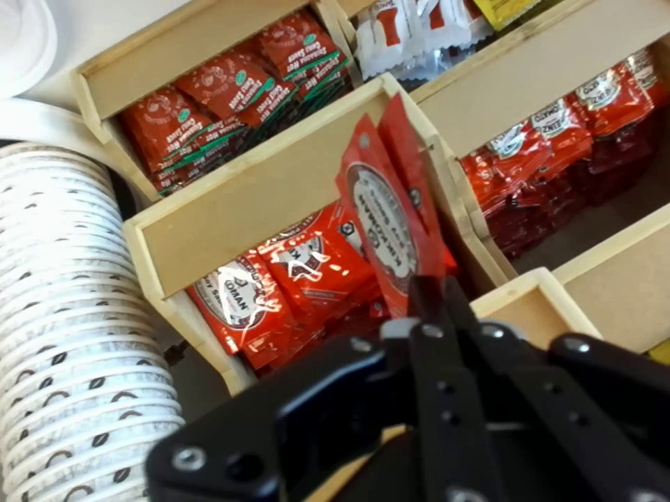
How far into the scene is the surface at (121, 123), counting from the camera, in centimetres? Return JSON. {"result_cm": 33.9}
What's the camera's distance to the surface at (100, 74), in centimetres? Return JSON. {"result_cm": 32.9}
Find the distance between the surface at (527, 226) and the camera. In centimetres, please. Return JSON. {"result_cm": 36.0}
